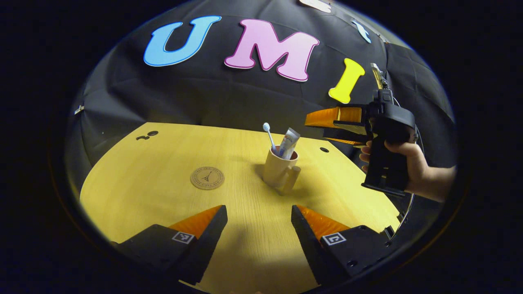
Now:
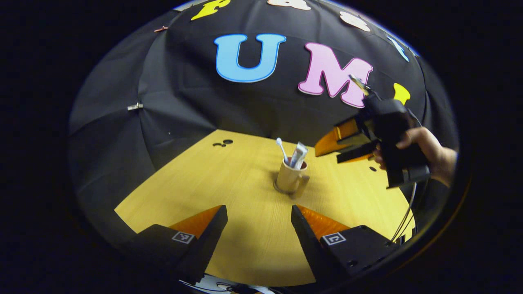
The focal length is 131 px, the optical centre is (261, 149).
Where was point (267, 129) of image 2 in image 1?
[195, 115]
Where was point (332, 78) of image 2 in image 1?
[267, 51]
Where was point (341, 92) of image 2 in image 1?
[277, 64]
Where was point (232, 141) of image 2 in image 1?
[157, 132]
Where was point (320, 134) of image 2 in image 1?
[256, 113]
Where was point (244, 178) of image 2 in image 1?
[161, 172]
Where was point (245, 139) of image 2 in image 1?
[172, 129]
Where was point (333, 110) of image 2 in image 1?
[267, 84]
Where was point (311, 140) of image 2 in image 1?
[246, 121]
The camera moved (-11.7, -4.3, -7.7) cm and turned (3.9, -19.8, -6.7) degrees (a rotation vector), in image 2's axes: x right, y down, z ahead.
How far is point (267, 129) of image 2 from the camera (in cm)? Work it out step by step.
Match in image 1: (195, 115)
Lens distortion: too large to triangulate
Depth: about 67.7 cm
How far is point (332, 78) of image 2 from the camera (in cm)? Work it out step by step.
Match in image 1: (267, 51)
Lens distortion: too large to triangulate
Depth: about 44.1 cm
